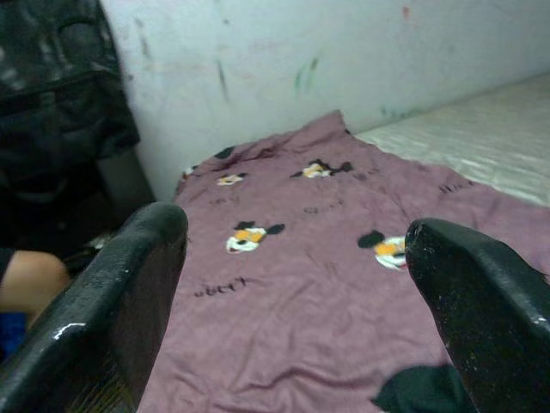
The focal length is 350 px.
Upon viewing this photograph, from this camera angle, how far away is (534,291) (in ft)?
0.197

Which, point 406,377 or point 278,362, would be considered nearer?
point 406,377

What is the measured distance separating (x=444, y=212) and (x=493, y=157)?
32.9cm

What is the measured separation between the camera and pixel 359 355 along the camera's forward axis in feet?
1.371

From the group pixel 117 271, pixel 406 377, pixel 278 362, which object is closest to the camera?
pixel 117 271

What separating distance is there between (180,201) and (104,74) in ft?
1.371

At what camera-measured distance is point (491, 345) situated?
66 millimetres

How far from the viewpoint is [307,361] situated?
42.9cm

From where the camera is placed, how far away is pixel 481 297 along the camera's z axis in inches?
2.68

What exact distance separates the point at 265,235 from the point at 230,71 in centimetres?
78.9

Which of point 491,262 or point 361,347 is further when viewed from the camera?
point 361,347

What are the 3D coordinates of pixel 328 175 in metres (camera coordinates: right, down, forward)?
(0.148, -0.087, 1.004)

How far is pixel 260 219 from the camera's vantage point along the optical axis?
0.858 meters

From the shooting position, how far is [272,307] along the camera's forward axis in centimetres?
55.1

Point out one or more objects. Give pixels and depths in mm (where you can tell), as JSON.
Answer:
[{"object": "blanket", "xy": [326, 284], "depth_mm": 567}, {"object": "marked white wall", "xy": [345, 60]}]

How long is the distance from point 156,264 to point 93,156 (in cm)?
98.8

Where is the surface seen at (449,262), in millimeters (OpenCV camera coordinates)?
(39, 13, 80)

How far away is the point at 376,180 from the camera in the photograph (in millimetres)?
878
